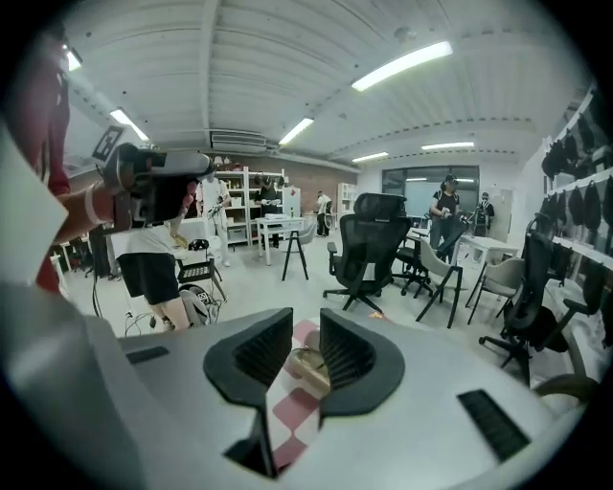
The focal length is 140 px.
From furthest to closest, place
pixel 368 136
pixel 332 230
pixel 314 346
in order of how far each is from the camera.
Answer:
1. pixel 332 230
2. pixel 368 136
3. pixel 314 346

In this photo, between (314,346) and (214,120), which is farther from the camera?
(214,120)

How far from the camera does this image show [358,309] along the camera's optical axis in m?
1.356

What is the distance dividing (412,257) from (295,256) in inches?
80.83

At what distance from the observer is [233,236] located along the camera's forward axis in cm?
328.1

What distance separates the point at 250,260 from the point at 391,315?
2.382m

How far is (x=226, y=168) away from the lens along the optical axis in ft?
9.817

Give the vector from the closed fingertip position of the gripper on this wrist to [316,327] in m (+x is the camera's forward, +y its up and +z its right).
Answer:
(0.307, -0.231, 0.042)

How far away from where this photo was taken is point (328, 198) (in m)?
4.260

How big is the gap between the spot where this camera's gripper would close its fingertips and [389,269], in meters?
1.266

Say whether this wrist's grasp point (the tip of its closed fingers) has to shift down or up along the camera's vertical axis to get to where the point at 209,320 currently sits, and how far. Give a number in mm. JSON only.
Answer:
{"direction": "down", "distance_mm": 653}

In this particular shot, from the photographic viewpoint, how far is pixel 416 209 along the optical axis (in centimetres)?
432.3

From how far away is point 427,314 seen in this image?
1141 millimetres

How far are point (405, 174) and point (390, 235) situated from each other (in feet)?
16.753

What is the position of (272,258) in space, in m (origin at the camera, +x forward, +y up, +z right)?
(2.718, -0.393, -0.641)

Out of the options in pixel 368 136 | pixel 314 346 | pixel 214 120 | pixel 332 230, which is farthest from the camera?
pixel 332 230

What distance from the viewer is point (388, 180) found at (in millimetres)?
4944

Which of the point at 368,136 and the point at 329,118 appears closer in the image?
the point at 329,118

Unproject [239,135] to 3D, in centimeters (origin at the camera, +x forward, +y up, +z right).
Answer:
(274.1, 238.8, -151.9)

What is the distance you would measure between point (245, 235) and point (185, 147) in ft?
10.007

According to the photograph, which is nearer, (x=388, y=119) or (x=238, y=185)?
(x=388, y=119)

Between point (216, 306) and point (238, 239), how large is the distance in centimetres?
244.4

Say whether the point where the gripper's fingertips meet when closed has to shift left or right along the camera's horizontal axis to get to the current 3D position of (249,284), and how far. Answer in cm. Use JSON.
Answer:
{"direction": "left", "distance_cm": 76.2}

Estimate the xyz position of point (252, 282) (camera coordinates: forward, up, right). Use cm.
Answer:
(189.9, -62.2, -74.6)

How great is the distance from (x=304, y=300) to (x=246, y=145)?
147.31 inches

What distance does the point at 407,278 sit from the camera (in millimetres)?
1677

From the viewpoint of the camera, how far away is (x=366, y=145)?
3.460 meters
